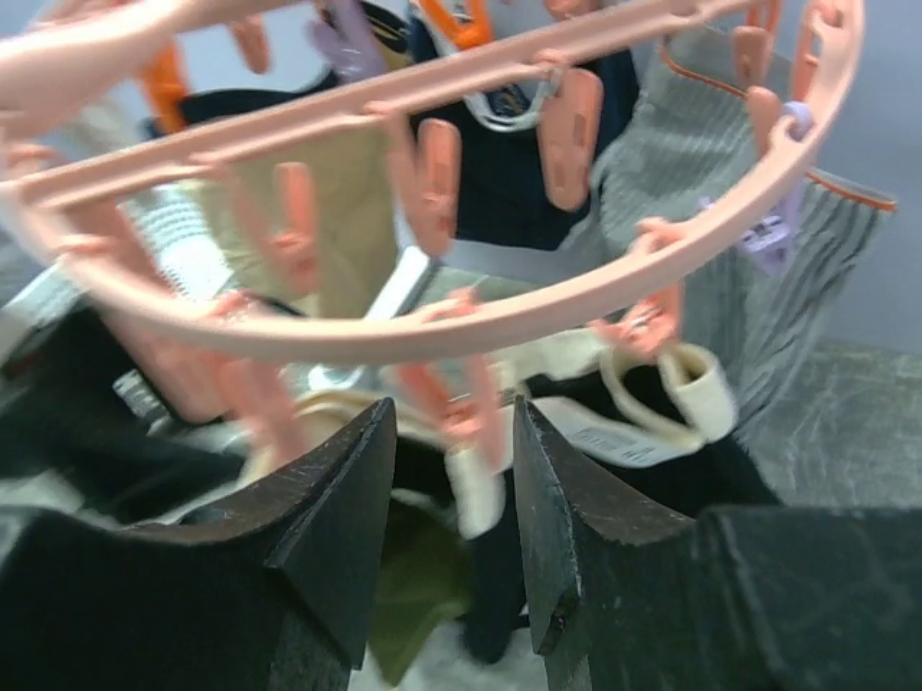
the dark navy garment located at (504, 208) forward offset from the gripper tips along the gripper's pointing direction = 33.8 cm
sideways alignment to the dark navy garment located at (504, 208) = Right by 3.2 cm
